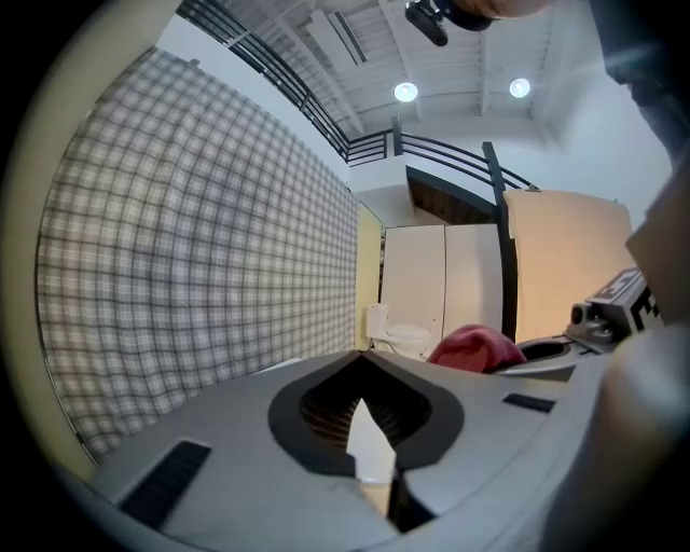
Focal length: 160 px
(1) Need depth of the spot at pixel x=450, y=191 from the camera. No need to be exact. Reply in plain English.
Solution: Looks like 170 cm.
(2) From where this photo was taken, how far away is the spot at pixel x=262, y=173? No need to be exact. Reply in plain English.
Solution: Approximately 61 cm.
(3) how far apart the spot at pixel x=400, y=235 and the spot at pixel x=435, y=232
No need to be exact. Reply in plain English.
Solution: Best guess: 43 cm.
(4) What's the range from the camera to the spot at pixel x=238, y=203? No need to be exact. Reply in plain English.
Solution: It's about 53 cm away.
(5) Work out how far the spot at pixel x=450, y=191 is from the spot at pixel x=238, y=203. No need to be exact. Reply in plain English.
Solution: Roughly 214 cm.
